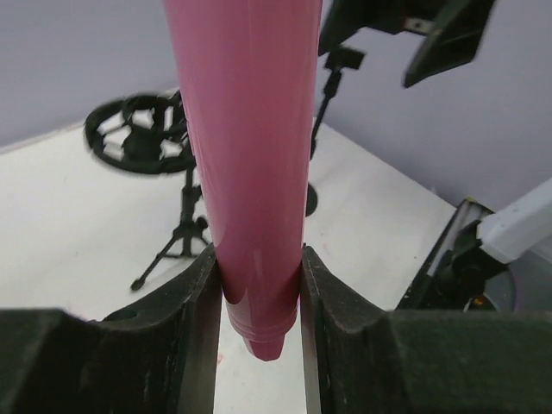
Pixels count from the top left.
From where the picture was taken, pixel column 264, row 61 is about 0.073 m away.
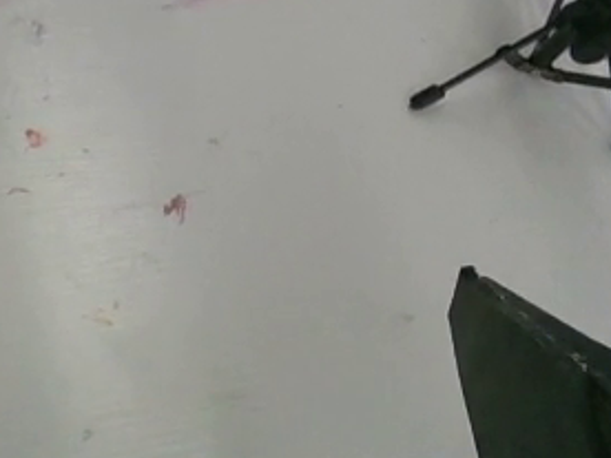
From where the picture was taken, pixel column 173, row 213 is about 0.511 m away.
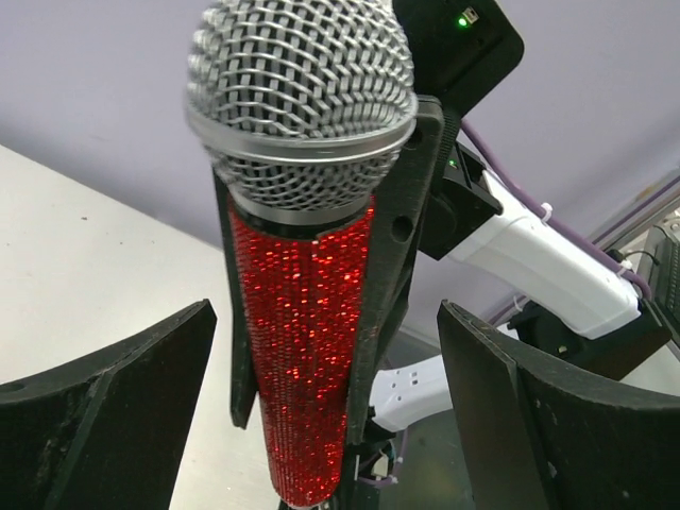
From where the picture was taken, pixel column 165, row 447 is about 0.111 m away.
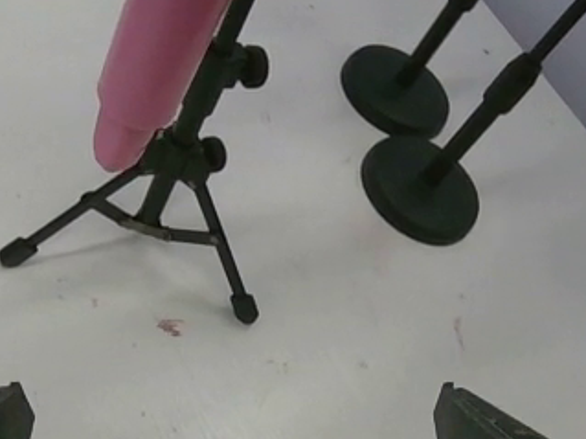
From where the picture was taken, pixel column 180, row 157 is about 0.417 m away.
